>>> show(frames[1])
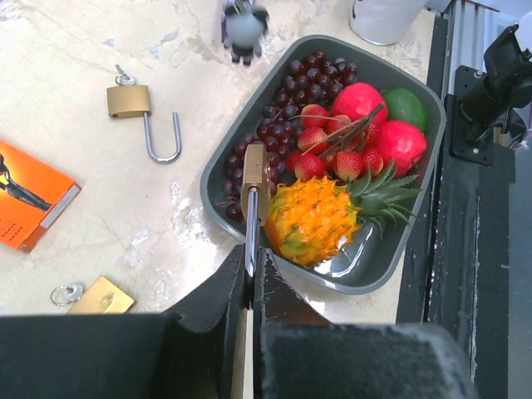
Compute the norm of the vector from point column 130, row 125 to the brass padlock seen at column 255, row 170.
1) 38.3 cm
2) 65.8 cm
1) 38.3 cm
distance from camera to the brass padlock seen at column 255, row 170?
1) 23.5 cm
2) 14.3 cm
2) 14.3 cm
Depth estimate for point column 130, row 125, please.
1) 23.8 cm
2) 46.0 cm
2) 46.0 cm
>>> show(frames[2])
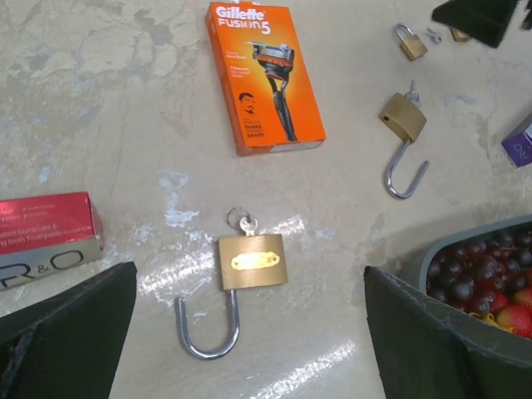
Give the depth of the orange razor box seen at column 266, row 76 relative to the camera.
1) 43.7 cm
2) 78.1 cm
1) 43.7 cm
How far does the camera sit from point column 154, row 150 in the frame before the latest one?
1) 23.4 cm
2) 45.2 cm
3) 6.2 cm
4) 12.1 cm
2) 45.2 cm
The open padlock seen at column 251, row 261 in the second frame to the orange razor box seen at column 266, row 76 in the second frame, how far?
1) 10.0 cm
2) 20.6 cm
2) 20.6 cm
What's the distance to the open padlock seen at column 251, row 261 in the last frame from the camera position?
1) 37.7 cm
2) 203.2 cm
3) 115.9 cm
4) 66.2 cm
1) 37.7 cm
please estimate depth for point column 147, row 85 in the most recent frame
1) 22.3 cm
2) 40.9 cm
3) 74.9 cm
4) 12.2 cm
2) 40.9 cm
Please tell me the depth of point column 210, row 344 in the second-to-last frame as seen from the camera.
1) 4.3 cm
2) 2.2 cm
1) 4.3 cm
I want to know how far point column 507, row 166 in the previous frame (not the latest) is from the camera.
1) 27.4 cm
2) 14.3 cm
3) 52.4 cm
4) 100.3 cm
3) 52.4 cm
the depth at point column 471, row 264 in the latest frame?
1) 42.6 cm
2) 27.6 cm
1) 42.6 cm
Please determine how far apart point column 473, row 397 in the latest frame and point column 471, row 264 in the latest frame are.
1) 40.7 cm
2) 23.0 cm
1) 40.7 cm
